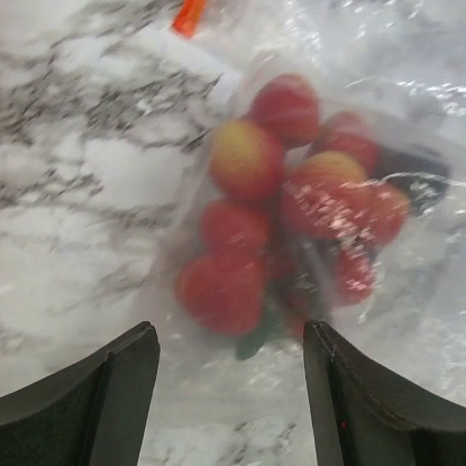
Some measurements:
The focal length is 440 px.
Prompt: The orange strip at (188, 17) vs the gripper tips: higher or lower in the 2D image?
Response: The orange strip at (188, 17) is higher in the 2D image.

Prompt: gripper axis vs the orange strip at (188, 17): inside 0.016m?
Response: No

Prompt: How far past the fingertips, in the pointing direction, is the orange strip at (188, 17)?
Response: The orange strip at (188, 17) is 0.214m ahead.

